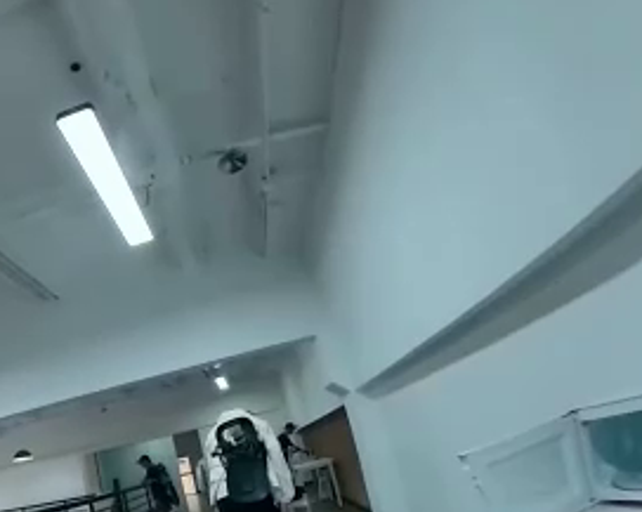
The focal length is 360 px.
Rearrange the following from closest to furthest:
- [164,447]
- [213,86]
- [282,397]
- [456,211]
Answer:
[456,211]
[213,86]
[164,447]
[282,397]

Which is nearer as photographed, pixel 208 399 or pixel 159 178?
pixel 159 178

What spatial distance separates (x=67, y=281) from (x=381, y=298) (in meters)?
3.067

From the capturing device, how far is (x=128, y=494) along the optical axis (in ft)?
10.591

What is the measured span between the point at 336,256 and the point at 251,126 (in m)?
1.231

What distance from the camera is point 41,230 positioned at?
2.502 m

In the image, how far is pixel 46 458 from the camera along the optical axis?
10.067 ft

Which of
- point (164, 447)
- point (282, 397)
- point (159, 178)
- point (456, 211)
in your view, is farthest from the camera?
point (282, 397)

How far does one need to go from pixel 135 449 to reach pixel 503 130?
4558 millimetres

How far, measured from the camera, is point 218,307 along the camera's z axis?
11.808 feet

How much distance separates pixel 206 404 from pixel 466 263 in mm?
3656

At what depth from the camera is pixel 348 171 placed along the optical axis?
8.469 feet

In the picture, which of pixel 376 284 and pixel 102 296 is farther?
pixel 102 296

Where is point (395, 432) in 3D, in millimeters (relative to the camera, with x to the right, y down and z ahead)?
(710, 1458, 2893)

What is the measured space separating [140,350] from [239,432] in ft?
6.576

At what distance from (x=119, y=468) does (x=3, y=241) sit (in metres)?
3.027

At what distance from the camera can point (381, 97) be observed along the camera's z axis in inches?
77.34

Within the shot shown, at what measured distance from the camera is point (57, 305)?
10.692ft

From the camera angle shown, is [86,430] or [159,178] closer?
[159,178]

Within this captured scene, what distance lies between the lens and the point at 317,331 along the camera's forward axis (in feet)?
12.061

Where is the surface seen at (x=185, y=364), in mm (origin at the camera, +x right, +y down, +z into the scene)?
(-1317, 1024, 3234)

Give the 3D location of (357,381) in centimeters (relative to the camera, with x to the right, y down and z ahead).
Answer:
(36.6, 109.8, 317.8)

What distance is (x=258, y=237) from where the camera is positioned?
3727mm
